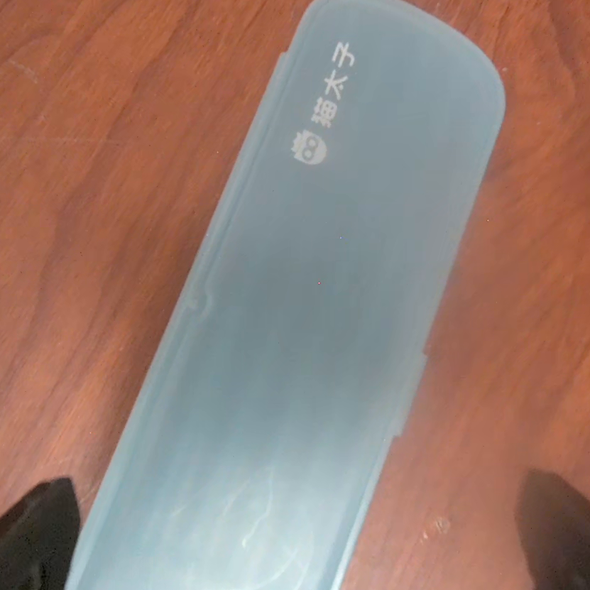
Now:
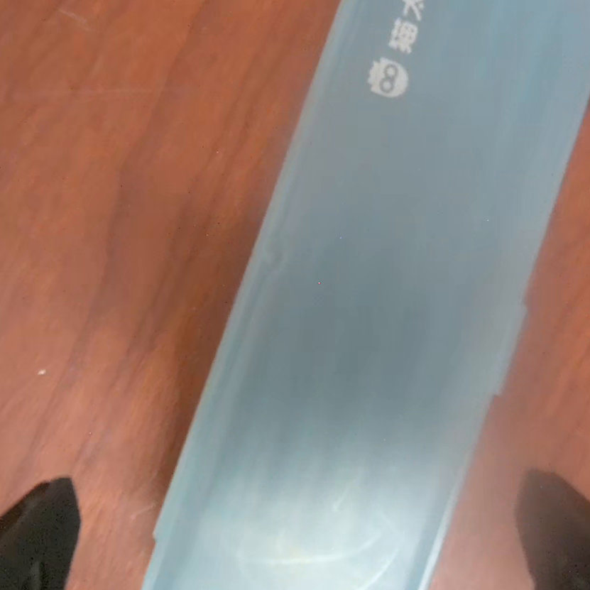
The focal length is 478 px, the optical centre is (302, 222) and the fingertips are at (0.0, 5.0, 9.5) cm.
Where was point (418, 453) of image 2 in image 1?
[324, 490]
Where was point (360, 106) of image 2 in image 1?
[284, 170]
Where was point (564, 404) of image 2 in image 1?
[462, 446]
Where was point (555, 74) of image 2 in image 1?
[455, 152]
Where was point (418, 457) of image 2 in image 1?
[324, 494]
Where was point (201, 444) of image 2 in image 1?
[120, 478]
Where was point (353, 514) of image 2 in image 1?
[261, 548]
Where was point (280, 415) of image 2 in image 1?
[198, 450]
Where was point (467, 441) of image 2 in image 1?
[370, 480]
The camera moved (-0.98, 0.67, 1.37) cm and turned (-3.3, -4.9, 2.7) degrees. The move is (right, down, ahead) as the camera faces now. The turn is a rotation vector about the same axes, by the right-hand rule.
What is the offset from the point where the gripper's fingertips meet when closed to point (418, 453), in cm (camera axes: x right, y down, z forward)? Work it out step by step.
Match in image 1: (324, 490)
Lens distortion: small
Without the rotation = (324, 490) rotated by (3.3, 4.9, -2.7) degrees = (376, 455)
Parallax in x = 376 − 418 = -42 px
Pixels from centre = 376 − 302 = 74 px
Depth = (focal length × move right − pixels from centre × move ahead) / parallax = (478 × (-0.98) − 74 × 1.37) / (-42) = (-468.44 − 101.38) / (-42) = -569.82 / (-42) = 13.6 cm
Right of the camera ≈ 3.3 cm
Down from the camera ≈ 6.1 cm
Offset = (right, down, depth) − fingertips = (3.3, 6.1, 13.6) − (0.0, 5.0, 9.5) = (3.3, 1.1, 4.1) cm
Between the fingers? no
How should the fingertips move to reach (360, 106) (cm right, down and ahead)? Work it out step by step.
Match in image 1: (284, 170)
Lens distortion: small
Without the rotation = (284, 170) rotated by (3.3, 4.9, -2.7) degrees = (322, 142)
Parallax in x = 322 − 360 = -38 px
Pixels from centre = 322 − 302 = 20 px
Depth = (focal length × move right − pixels from centre × move ahead) / parallax = (478 × (-0.98) − 20 × 1.37) / (-38) = (-468.44 − 27.4) / (-38) = -495.84 / (-38) = 13.0 cm
Right of the camera ≈ 1.6 cm
Down from the camera ≈ -3.0 cm
Offset = (right, down, depth) − fingertips = (1.6, -3.0, 13.0) − (0.0, 5.0, 9.5) = (1.6, -8.0, 3.5) cm
Between the fingers? no
